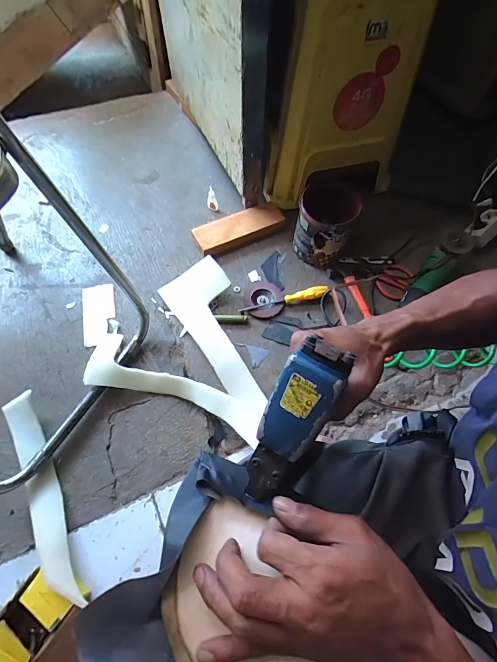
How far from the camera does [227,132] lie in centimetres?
82.2

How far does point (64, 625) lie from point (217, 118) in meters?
1.017

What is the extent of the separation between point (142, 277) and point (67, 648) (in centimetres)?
67.7

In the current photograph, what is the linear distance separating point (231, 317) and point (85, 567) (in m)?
0.528

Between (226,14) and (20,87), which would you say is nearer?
(226,14)

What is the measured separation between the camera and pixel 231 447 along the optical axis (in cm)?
69.4

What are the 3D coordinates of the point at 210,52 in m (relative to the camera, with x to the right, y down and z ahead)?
(-0.077, -0.574, 0.727)

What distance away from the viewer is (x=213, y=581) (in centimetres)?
24.9

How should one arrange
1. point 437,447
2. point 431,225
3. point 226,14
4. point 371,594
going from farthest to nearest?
point 431,225 > point 226,14 > point 437,447 > point 371,594

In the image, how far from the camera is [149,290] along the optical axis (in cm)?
82.9

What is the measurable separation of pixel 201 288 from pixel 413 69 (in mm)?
728

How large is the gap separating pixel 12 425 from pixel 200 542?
57.0 cm

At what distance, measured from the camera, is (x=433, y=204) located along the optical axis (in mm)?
1017

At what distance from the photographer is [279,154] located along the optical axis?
33.50 inches

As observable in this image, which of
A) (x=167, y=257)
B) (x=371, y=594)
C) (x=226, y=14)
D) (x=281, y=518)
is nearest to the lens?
(x=371, y=594)

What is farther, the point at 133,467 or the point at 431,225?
the point at 431,225

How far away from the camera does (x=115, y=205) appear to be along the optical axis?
94.3 centimetres

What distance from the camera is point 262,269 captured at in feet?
2.876

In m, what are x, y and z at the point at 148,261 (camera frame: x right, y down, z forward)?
(-0.245, -0.172, 0.868)

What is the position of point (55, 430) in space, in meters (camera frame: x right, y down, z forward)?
(-0.365, 0.189, 0.669)

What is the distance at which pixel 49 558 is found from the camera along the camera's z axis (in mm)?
551

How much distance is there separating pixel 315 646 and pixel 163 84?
1397mm

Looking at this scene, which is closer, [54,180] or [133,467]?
[133,467]
